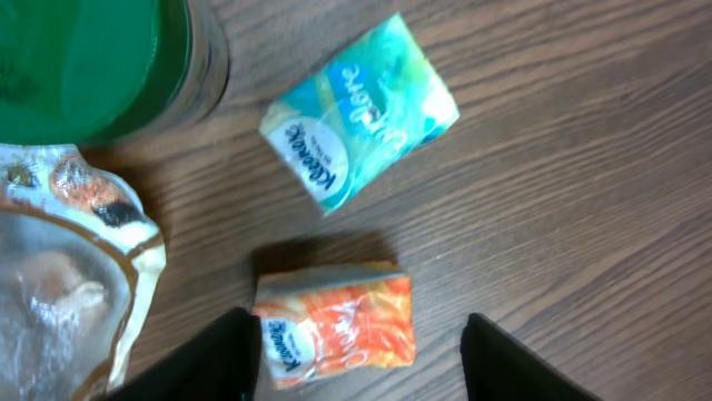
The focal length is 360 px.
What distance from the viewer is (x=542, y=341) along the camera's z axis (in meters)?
0.226

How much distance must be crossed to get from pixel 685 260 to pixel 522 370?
0.242 metres

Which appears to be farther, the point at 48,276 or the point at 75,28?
the point at 48,276

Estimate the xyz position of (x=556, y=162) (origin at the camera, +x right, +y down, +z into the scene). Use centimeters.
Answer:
(11.0, -2.2, 19.8)

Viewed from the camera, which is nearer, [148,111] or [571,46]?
[148,111]

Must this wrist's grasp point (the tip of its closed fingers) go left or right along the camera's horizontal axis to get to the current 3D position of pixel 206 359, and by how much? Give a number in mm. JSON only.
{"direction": "left", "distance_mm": 27}

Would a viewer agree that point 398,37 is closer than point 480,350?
No

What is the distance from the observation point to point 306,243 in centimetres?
18.9

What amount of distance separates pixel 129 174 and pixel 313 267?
9.9 centimetres

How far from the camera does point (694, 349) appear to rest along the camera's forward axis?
0.246 metres

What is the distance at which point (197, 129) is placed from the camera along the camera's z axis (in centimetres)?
16.8

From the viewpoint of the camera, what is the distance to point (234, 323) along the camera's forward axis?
0.273ft

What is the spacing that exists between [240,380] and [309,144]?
0.298ft

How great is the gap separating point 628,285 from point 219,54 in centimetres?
26.5

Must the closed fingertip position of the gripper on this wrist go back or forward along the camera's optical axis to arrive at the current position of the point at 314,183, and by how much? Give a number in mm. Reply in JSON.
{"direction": "forward", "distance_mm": 58}

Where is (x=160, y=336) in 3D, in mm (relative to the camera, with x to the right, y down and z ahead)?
(-104, 71, 189)

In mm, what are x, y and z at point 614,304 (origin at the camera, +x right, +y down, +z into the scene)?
(164, 65, 227)

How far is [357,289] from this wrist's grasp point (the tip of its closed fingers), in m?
0.073

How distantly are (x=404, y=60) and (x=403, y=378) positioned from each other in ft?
0.585

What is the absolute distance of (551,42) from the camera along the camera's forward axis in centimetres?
18.2

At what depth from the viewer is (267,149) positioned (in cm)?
17.5

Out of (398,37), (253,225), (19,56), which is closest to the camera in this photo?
(19,56)

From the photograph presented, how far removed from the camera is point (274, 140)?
0.148 m

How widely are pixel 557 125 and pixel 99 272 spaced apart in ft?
0.782

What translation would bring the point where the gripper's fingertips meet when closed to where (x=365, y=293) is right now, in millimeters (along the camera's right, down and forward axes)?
(5, 9, 73)

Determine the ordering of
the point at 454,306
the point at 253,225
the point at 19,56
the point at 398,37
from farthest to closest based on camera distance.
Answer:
the point at 454,306
the point at 253,225
the point at 398,37
the point at 19,56

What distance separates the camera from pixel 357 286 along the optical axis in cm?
16.9
